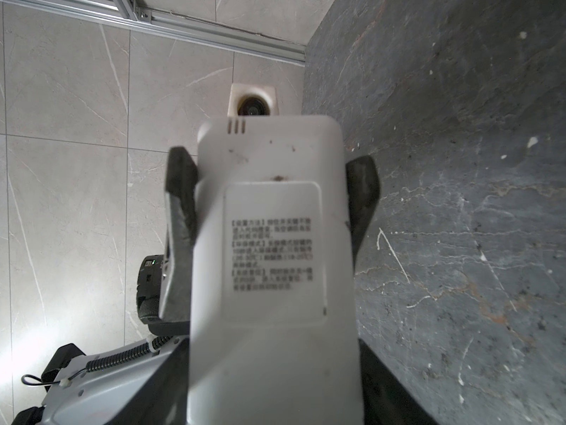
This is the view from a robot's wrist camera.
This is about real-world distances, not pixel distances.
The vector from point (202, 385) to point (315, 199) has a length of 6.0 cm.
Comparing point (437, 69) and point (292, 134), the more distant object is point (437, 69).
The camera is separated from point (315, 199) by 7.6 cm.
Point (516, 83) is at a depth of 16.9 cm.
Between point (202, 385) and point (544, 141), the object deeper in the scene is point (544, 141).
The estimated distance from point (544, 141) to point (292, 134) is 17.6 cm.
